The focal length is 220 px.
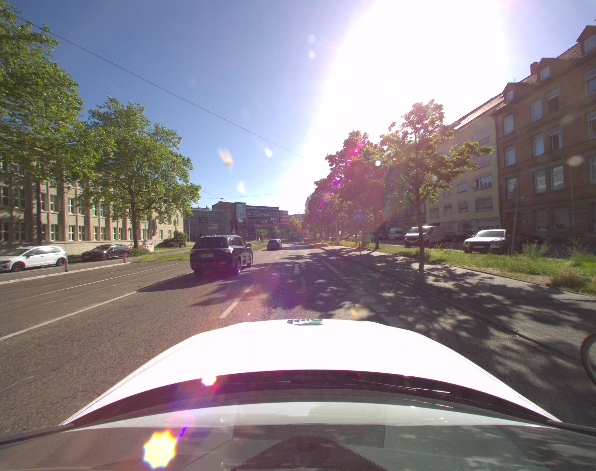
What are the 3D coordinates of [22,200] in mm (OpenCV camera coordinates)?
(-29926, -3543, 23874)

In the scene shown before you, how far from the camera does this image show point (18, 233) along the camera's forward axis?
23.4 m

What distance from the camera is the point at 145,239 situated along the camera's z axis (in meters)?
42.9

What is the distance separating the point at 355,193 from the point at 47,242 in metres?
35.5

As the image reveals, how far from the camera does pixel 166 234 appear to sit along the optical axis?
49189 mm

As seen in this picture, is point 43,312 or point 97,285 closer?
point 43,312

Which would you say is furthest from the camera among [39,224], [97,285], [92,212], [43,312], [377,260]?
[92,212]

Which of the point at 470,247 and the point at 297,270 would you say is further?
the point at 470,247

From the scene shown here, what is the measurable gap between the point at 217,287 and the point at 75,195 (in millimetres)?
35671

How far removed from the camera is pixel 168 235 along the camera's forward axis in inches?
1975

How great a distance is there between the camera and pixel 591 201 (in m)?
18.0

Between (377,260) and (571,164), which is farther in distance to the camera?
(571,164)

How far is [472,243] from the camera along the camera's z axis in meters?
12.8

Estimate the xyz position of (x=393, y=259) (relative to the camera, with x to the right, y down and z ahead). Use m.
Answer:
(5.11, 1.39, 12.43)

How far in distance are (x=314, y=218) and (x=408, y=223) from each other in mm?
19540

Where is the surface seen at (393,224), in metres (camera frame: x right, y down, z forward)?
(21.62, -2.20, 52.80)

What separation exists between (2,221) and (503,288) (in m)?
38.6

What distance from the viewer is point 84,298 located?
648cm

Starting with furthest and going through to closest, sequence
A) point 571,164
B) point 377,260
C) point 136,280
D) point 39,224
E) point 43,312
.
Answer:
point 39,224 → point 571,164 → point 377,260 → point 136,280 → point 43,312

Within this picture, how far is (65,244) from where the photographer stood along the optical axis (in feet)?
90.4

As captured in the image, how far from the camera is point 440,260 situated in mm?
10688

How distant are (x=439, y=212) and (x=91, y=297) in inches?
1639

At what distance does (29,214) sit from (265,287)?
33.4 metres
